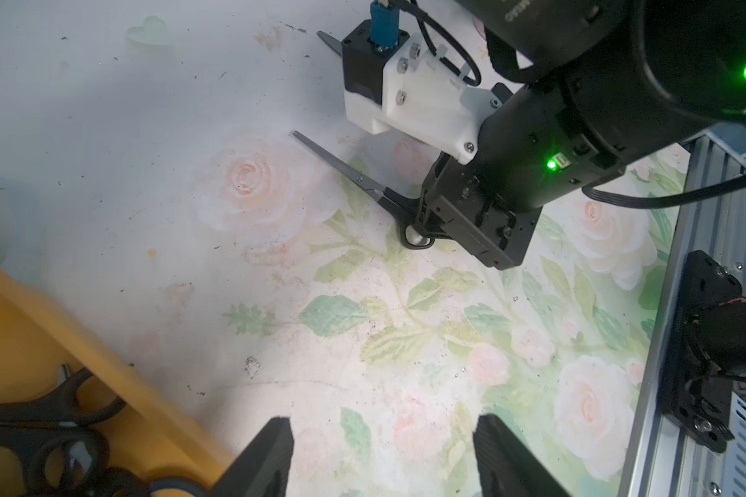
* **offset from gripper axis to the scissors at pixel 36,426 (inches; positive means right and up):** [-7, -3]
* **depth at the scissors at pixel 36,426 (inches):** 6
